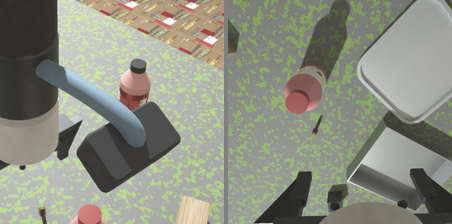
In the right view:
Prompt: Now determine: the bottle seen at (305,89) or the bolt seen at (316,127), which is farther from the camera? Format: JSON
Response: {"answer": "bolt"}

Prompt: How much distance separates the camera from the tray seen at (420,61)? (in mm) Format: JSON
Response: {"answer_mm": 360}

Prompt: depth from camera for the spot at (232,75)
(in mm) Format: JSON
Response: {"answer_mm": 380}

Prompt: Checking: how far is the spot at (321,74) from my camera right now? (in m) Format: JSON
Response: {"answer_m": 0.341}

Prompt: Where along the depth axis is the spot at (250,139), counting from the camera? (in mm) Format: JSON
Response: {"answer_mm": 435}

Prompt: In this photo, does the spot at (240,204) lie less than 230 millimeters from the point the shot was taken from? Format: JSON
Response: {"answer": false}

